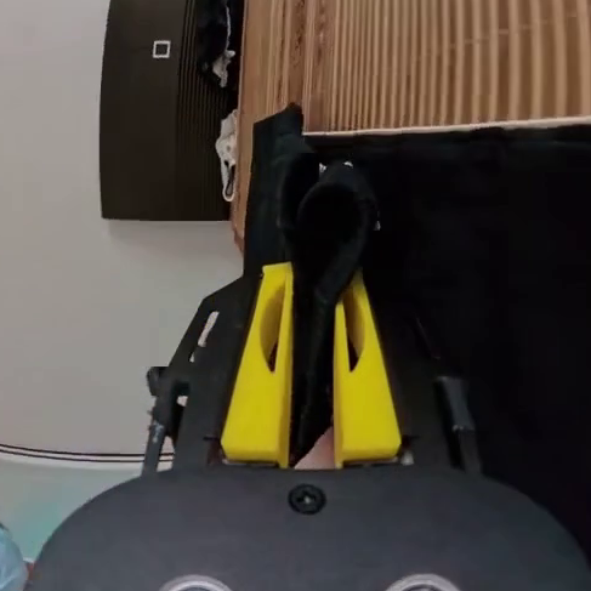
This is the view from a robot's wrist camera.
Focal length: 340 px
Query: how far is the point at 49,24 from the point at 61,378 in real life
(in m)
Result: about 2.34 m
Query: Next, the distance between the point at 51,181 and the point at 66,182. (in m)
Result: about 0.10 m
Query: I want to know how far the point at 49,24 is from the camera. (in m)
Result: about 1.24 m
